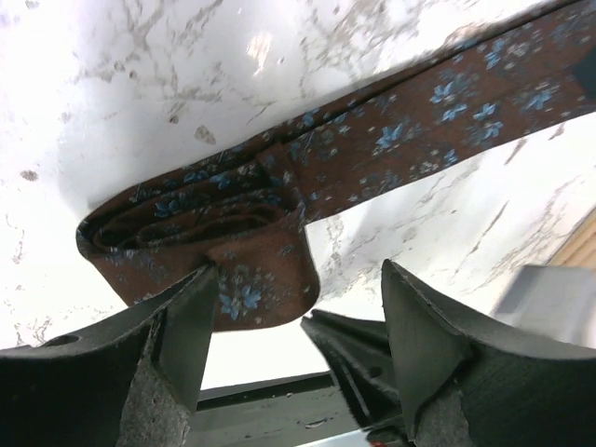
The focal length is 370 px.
Input: Is the spot at pixel [179, 169] in excess of 0.4m from the lens?
(A) No (B) Yes
Output: A
Input: Distance between the spot at pixel [298, 388] and the spot at pixel [387, 431] please
(A) 0.93m (B) 0.17m (C) 0.53m (D) 0.30m
Output: B
Input: Estimate the camera's range to the spot at pixel [387, 431].
(A) 0.20m (B) 0.10m
Output: A
Input: What's the distance from my viewpoint to the spot at pixel [342, 167]?
(A) 0.12m (B) 0.19m
Output: B
Input: Give the depth of the spot at pixel [313, 147] relative to the camera.
(A) 0.08m (B) 0.12m (C) 0.18m
Output: C
Input: What's the distance from my viewpoint to the spot at pixel [298, 388]?
(A) 0.08m (B) 0.75m (C) 0.17m (D) 0.36m
Output: D
Input: Work out how far the spot at pixel [538, 43] is from the camera's viewpoint.
(A) 0.09m (B) 0.19m
Output: B
